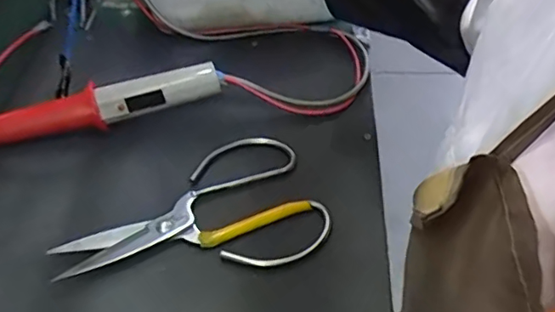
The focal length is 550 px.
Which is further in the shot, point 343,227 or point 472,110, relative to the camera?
point 343,227

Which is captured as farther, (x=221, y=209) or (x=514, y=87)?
(x=221, y=209)

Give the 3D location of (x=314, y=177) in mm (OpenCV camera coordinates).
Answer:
(32, 18, 468)

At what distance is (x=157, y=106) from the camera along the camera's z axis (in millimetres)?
490

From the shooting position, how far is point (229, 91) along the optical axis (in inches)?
19.81

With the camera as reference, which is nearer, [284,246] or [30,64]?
[284,246]

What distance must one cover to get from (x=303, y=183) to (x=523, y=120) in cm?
27.0

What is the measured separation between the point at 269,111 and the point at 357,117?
8.1 cm

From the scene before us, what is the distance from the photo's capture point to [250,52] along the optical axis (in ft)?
1.865

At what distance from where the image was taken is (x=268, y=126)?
1.648 ft

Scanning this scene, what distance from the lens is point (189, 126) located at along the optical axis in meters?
0.496

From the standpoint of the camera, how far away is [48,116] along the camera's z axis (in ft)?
1.583

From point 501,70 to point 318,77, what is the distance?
33.3cm

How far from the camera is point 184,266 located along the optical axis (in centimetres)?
40.9

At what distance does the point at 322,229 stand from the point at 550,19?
24.2cm

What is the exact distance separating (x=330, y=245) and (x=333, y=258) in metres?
0.011

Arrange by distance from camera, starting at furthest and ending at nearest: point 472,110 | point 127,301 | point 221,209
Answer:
point 221,209 → point 127,301 → point 472,110

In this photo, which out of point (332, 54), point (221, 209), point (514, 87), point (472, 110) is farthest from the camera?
point (332, 54)

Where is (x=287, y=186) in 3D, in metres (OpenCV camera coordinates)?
(0.009, 0.026, 0.464)

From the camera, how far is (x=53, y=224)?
0.448 m

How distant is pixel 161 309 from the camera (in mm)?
389

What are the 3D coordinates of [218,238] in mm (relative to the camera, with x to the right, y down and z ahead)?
(-44, 63, 421)

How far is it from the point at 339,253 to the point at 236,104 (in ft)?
0.564
